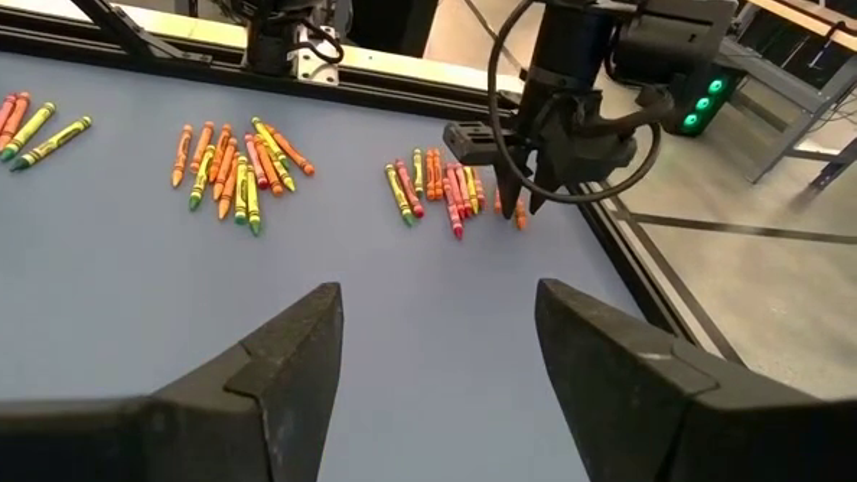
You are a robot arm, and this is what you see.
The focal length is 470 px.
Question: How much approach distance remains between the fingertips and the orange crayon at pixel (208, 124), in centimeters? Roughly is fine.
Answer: 39

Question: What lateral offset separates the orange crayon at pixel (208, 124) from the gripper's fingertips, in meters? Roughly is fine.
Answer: left: 0.20

